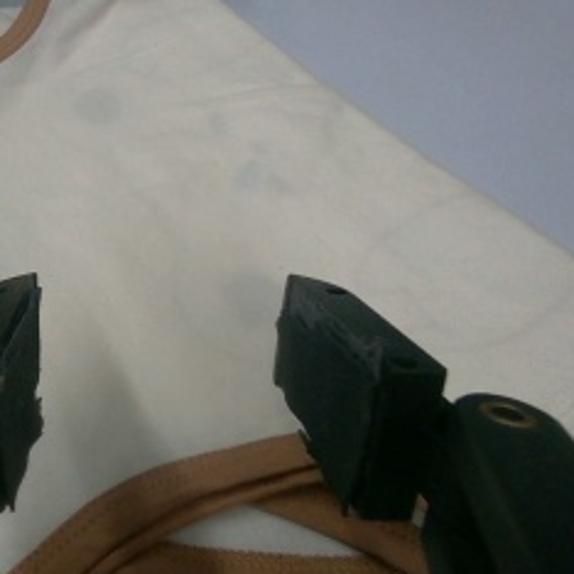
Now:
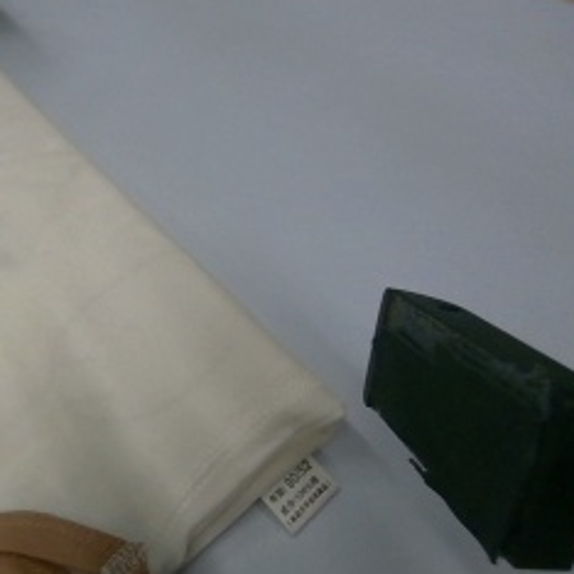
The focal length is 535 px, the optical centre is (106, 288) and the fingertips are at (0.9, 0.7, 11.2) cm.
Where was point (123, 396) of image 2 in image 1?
[452, 326]
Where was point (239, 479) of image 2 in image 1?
out of view
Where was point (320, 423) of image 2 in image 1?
out of view
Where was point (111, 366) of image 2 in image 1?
[431, 297]
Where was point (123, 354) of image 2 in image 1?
[438, 287]
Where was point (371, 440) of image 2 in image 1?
out of view
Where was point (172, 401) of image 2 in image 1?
[513, 334]
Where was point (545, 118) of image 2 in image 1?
out of view
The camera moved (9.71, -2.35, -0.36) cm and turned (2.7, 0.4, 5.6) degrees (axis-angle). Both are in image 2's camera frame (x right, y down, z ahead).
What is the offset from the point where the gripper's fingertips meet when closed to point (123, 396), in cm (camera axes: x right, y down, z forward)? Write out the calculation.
In image 1: (452, 326)
Lens distortion: small
With the camera's turn undone = (452, 326) rotated by (-2.7, -0.4, -5.6) degrees = (451, 317)
Disparity in x = 451 - 123 = 328 px
Pixels from centre = 451 - 106 = 345 px
Depth = (focal length * move right - pixels from centre * move ahead) / disparity = (535 * 9.71 - 345 * (-0.36)) / 328 = (5194.85 - (-124.2)) / 328 = 5319.05 / 328 = 16.2 cm
Right of the camera = (x - centre x) * depth / focal length = (123 - 106) * 16.2 / 535 = 0.5 cm
Down from the camera = (y - centre y) * depth / focal length = (396 - 288) * 16.2 / 535 = 3.3 cm
From the fingertips = (right, down, depth) - fingertips = (0.5, 3.3, 16.2) - (0.9, 0.7, 11.2) = (-0.4, 2.6, 5.0) cm
Between the fingers? no
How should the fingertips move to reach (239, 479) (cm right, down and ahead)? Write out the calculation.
In image 1: out of view, so can't triangulate
Depth ~ 14.5 cm
Right of the camera = (x - centre x) * depth / focal length = (239 - 106) * 14.5 / 535 = 3.6 cm
Down from the camera = (y - centre y) * depth / focal length = (479 - 288) * 14.5 / 535 = 5.2 cm
From the fingertips = (right, down, depth) - fingertips = (3.6, 5.2, 14.5) - (0.9, 0.7, 11.2) = (2.7, 4.5, 3.3) cm
Between the fingers? no
